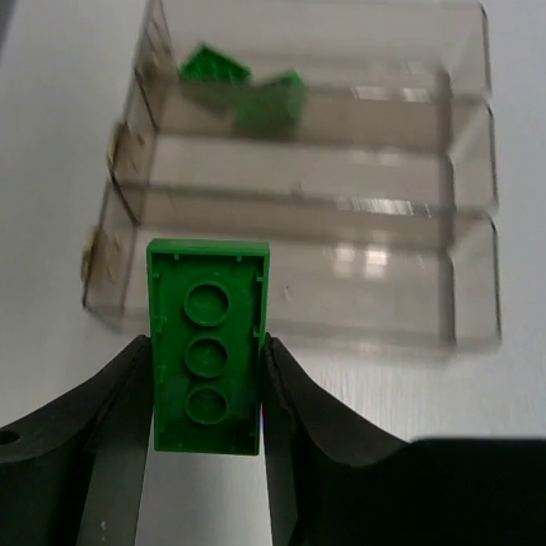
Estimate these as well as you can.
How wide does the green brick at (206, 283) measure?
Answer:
30 millimetres
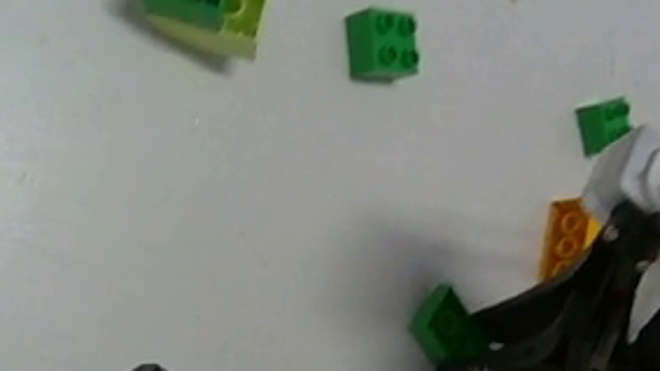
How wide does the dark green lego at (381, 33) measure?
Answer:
37 millimetres
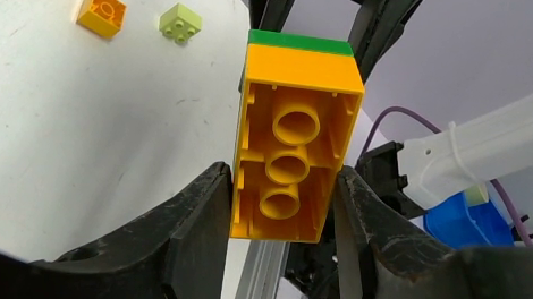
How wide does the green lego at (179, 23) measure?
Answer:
38 millimetres
